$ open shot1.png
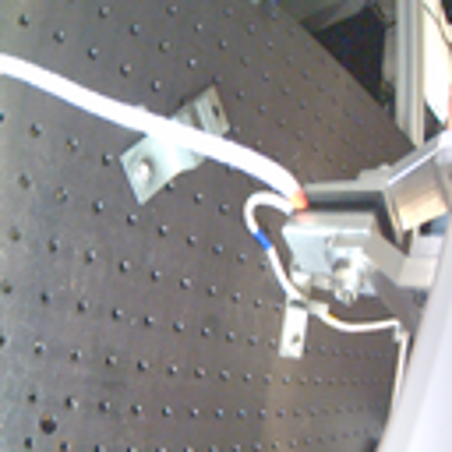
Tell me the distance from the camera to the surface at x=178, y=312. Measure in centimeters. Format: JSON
{"value_cm": 27.4}
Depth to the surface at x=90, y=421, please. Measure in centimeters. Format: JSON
{"value_cm": 23.1}
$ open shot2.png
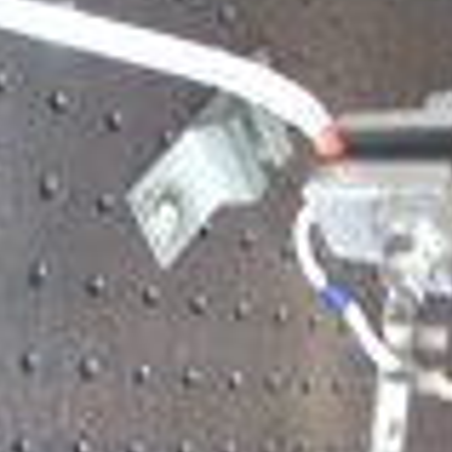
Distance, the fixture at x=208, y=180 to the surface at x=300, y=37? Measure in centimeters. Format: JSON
{"value_cm": 8.5}
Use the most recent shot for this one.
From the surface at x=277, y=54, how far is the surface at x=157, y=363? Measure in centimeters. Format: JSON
{"value_cm": 12.8}
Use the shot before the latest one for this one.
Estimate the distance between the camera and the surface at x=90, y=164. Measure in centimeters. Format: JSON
{"value_cm": 23.4}
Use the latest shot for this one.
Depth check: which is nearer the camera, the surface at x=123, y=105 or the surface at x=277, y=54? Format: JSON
{"value": "surface at x=123, y=105"}
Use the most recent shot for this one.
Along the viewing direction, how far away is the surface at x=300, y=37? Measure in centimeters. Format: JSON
{"value_cm": 30.3}
